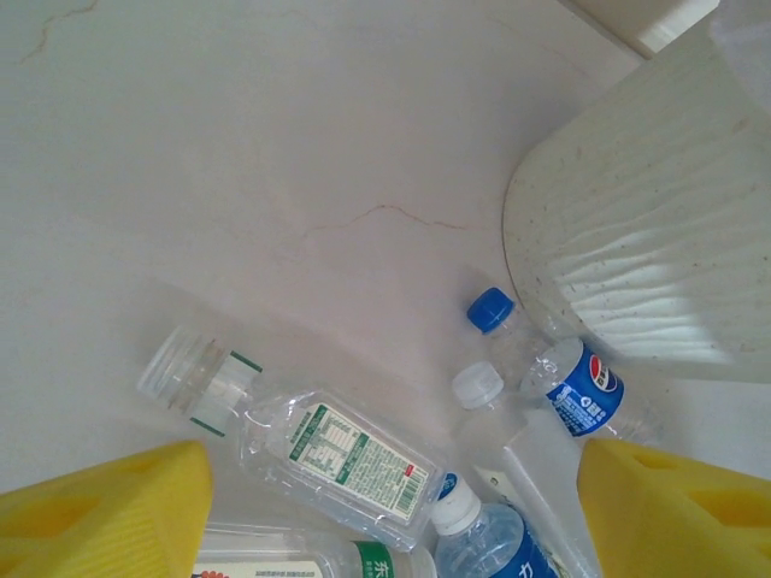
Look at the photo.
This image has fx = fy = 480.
### The blue-capped Pepsi-labelled bottle at (595, 403) is the target. Which way does the white-capped bottle at (304, 438) have to move in the image to reach it, right or left?
right

### Lateral alignment with the green-and-white label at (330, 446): which direction should the gripper move?
left

### i'm wondering: would 0.2 m forward leave the fingertips short of the white-capped bottle at (304, 438)? Write 1 for yes and 0 for no.
0

### If the gripper were moved 0.3 m forward, would its fingertips pass beyond the blue-capped Pepsi-labelled bottle at (595, 403)? Write 1 for yes and 0 for no.
1

### do the fingertips overshoot the green-and-white label when the gripper goes 0.07 m forward? Write 1 for yes and 0 for no.
0

